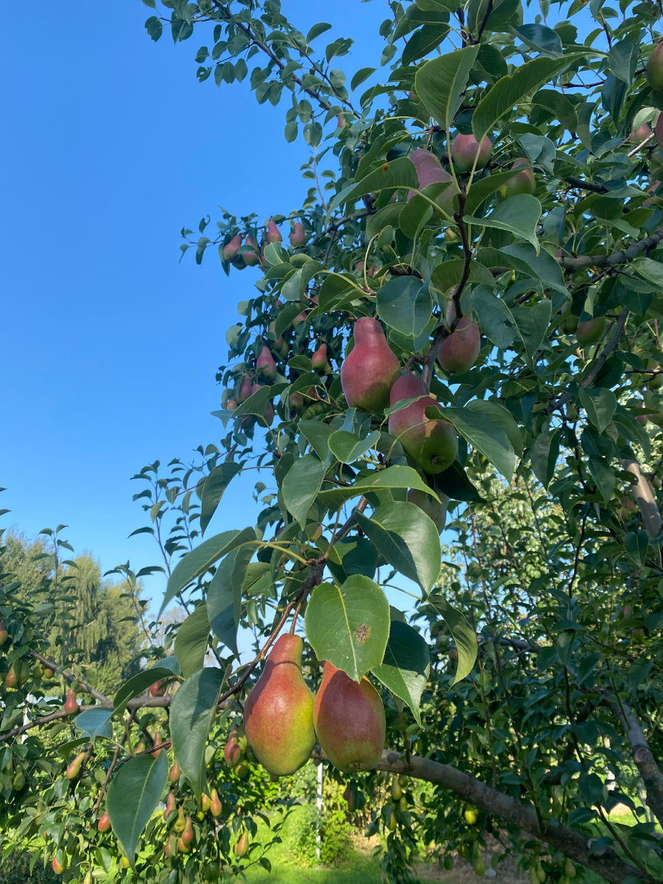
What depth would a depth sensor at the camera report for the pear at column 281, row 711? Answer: I'd estimate 0.496 m.
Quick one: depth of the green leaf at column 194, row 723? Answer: About 0.453 m.
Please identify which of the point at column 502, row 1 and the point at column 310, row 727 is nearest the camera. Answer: The point at column 310, row 727 is the nearer one.
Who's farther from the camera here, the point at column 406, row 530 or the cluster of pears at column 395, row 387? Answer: It's the cluster of pears at column 395, row 387.
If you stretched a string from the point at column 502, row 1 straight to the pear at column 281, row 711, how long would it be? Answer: 0.623 m
